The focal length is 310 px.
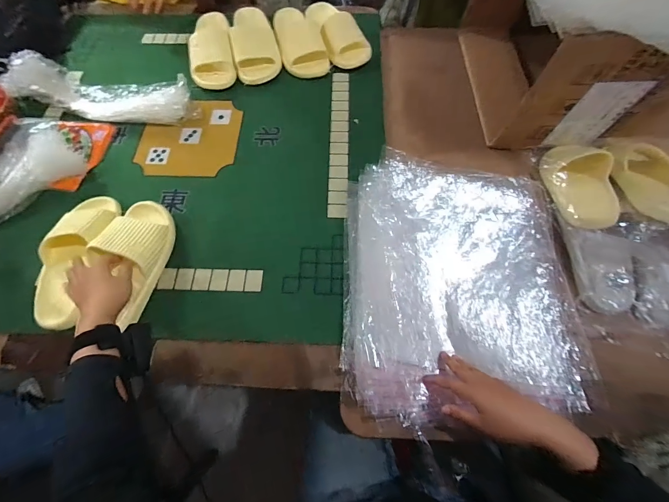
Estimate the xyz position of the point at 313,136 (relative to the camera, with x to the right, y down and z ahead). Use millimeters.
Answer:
(-46, -246, 657)

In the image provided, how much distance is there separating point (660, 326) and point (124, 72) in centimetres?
116.6

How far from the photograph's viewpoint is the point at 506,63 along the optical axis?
730 mm

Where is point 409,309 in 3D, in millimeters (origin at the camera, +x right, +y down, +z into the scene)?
(125, 97, 509)

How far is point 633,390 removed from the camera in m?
0.49

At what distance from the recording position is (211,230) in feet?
1.89

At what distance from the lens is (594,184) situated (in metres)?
0.54

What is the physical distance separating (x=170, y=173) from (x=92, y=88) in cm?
30.7

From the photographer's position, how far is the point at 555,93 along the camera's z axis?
527 millimetres

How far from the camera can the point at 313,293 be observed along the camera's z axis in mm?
539

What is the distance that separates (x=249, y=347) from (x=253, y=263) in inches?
5.64

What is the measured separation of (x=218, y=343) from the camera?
506mm

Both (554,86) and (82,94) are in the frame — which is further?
(82,94)

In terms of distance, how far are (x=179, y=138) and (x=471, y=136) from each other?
0.64 metres

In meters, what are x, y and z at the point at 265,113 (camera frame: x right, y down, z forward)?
(-0.156, -0.310, 0.692)

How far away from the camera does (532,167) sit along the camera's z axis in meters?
0.62

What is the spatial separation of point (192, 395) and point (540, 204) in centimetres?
109.4

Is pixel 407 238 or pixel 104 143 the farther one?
pixel 104 143

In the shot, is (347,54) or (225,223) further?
(347,54)

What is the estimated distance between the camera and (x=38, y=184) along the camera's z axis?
0.57m

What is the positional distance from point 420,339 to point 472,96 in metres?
0.56
